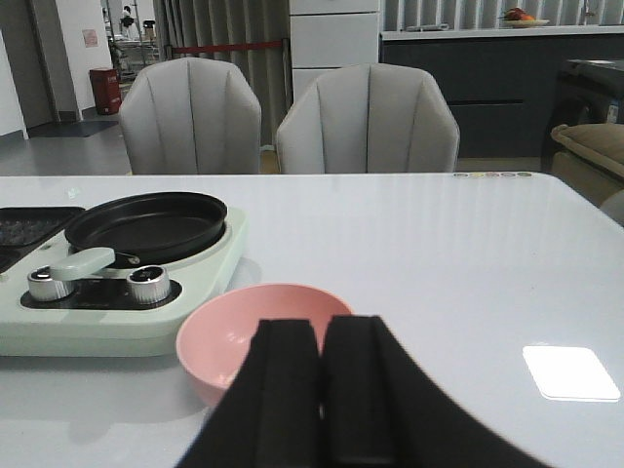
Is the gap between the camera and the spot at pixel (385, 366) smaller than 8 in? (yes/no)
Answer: yes
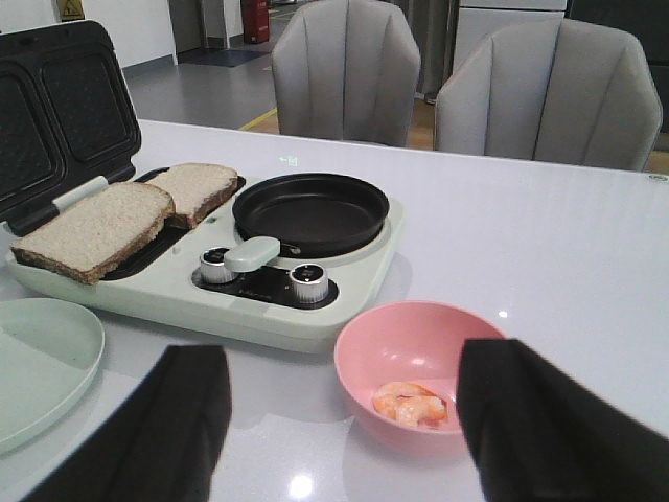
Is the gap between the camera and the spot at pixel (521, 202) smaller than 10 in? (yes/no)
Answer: no
